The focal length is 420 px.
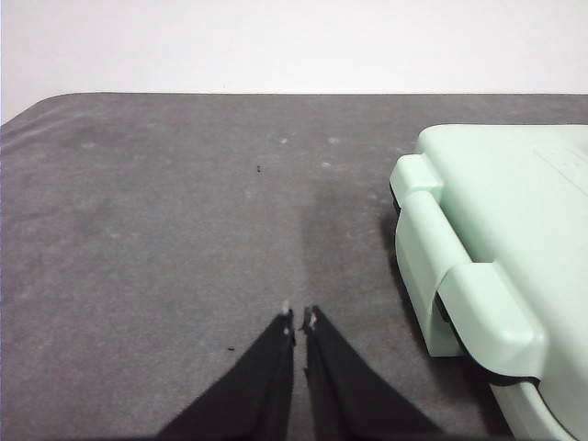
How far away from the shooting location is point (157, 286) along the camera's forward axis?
0.992ft

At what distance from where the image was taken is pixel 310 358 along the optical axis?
113 mm

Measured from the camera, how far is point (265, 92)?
2.234ft

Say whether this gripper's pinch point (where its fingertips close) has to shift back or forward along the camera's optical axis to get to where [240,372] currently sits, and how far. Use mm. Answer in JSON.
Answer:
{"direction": "back", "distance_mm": 38}

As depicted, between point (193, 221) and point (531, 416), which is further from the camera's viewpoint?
point (193, 221)

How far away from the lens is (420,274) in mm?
243

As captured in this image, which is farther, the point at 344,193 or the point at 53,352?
the point at 344,193

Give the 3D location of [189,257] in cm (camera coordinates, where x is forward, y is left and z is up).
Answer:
(32.9, 8.8, -2.9)

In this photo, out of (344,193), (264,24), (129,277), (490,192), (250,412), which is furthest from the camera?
(264,24)

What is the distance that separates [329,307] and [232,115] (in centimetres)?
39.4

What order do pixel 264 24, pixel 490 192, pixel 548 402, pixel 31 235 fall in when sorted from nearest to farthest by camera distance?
pixel 548 402, pixel 490 192, pixel 31 235, pixel 264 24

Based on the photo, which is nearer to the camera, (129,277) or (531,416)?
(531,416)

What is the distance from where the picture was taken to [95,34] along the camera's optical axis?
621 millimetres

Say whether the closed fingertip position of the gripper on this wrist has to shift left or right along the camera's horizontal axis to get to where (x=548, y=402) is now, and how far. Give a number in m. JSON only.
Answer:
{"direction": "right", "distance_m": 0.098}

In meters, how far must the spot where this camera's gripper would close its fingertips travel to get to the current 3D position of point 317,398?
0.023

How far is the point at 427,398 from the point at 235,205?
239 millimetres

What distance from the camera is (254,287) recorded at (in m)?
0.302

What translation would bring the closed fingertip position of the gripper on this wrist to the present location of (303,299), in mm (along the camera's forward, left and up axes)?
(170, -1, -25)

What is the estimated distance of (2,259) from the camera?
32.4cm

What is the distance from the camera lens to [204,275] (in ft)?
1.026

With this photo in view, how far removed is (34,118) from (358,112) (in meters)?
0.456

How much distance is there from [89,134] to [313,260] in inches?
14.65

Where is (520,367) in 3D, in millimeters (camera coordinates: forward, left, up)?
(173, -90, -60)

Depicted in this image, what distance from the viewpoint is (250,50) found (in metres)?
0.645

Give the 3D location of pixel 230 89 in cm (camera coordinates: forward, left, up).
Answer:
(67.6, 11.5, 21.3)

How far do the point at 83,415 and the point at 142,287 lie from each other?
0.098 m

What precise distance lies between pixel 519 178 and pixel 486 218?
53mm
